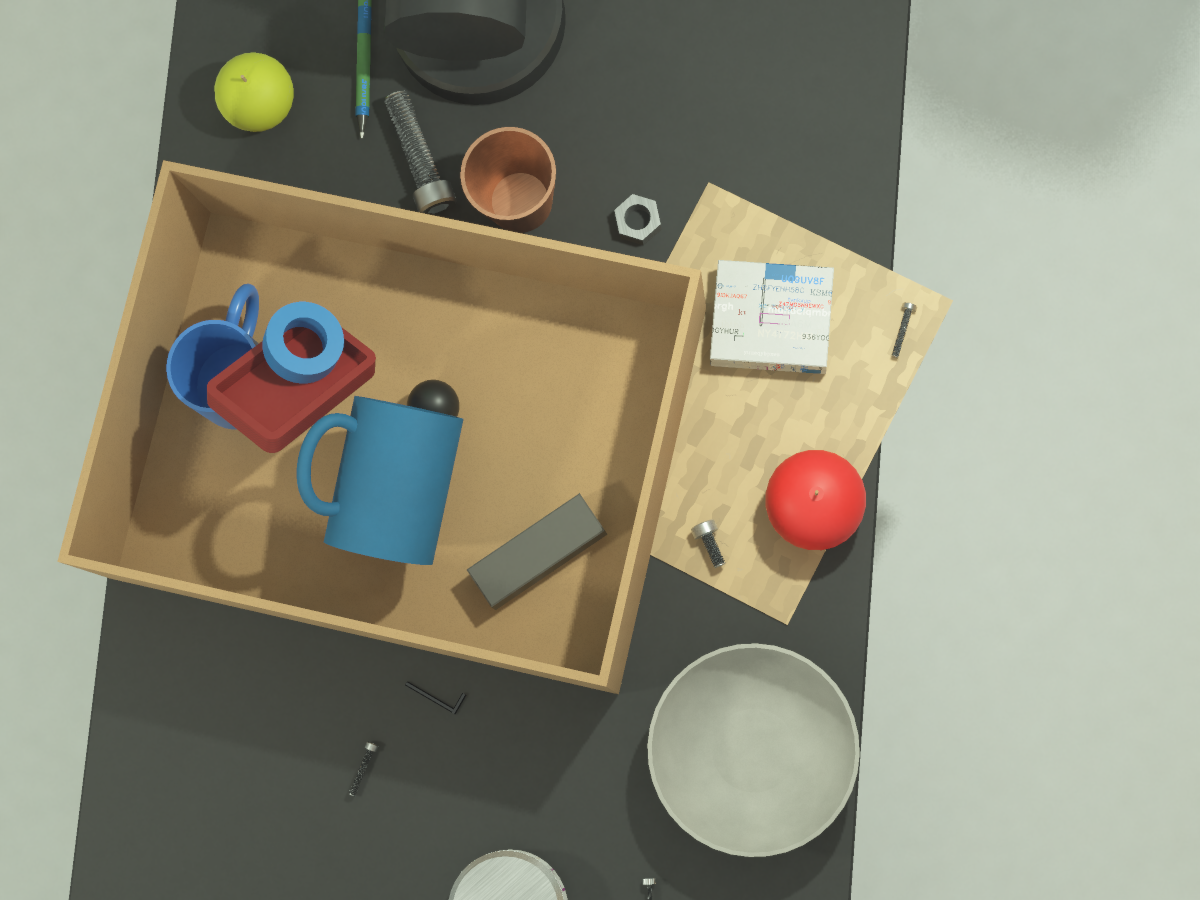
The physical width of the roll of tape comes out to 5 centimetres.
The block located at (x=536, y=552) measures 4 centimetres across.
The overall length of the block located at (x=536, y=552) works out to 10 centimetres.
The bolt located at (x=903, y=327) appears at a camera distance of 162 centimetres.
